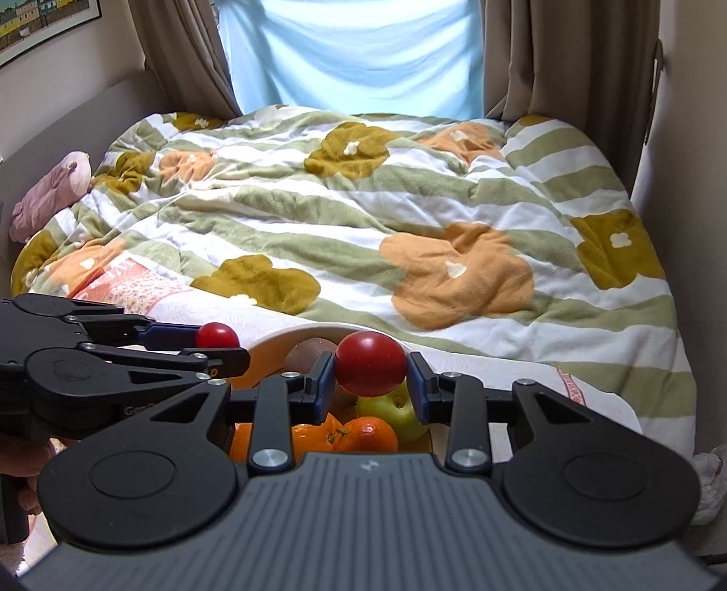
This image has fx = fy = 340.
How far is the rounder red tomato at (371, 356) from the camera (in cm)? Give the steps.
Actual span ≈ 2.8 cm
Edge pixels: (371, 331), (371, 397)
Span in the image = 397 − 331 = 66 px
Depth = focal length × actual span ÷ span in the image = 340 × 2.8 ÷ 66 = 14.4 cm
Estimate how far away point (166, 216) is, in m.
0.857
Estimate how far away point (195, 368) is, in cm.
14.5
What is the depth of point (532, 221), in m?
0.605
